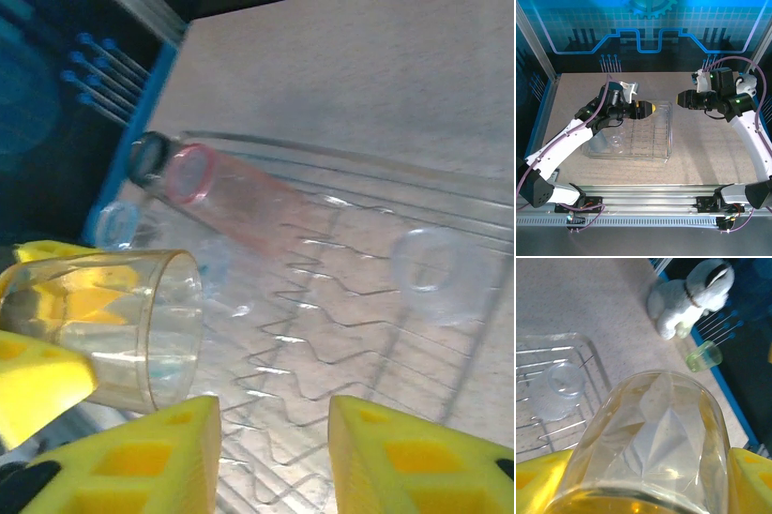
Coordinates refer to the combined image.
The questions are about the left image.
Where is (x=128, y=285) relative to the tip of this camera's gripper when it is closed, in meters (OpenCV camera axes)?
(-0.055, -0.024, 0.074)

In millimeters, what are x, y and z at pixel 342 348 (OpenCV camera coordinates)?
(86, 93, 422)

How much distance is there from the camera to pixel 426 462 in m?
0.070

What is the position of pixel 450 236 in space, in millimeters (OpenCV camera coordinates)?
(134, -14, 286)

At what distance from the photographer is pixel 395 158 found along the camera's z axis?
451 millimetres

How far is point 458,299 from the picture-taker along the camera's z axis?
0.341 metres

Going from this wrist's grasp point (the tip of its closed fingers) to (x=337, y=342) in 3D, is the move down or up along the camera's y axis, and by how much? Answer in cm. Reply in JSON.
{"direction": "down", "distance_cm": 5.2}

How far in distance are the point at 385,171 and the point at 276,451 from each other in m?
0.318

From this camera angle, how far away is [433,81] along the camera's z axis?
45.0 centimetres

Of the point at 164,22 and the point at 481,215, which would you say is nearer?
the point at 481,215

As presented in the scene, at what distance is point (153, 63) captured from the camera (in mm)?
840

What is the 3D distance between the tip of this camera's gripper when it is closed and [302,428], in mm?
360

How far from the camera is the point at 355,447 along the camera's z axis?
66 millimetres

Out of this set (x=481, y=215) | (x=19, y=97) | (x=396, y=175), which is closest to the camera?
(x=481, y=215)

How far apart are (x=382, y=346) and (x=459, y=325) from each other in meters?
0.073

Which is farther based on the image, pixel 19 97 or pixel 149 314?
pixel 19 97

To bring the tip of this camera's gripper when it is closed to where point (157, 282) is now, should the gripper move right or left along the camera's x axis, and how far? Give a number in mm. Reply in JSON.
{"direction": "left", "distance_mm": 43}

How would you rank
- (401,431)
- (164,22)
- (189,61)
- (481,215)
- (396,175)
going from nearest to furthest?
(401,431)
(481,215)
(396,175)
(189,61)
(164,22)

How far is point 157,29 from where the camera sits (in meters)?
0.818

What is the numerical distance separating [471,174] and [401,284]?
17.0 centimetres

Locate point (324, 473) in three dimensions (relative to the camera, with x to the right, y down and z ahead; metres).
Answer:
(0.065, 0.207, 0.394)

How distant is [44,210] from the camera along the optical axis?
0.751 metres

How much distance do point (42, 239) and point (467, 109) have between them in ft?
1.327

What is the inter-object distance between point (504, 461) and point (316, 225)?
43.2 cm

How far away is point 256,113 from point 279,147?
0.273 ft

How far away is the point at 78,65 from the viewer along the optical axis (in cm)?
73.8
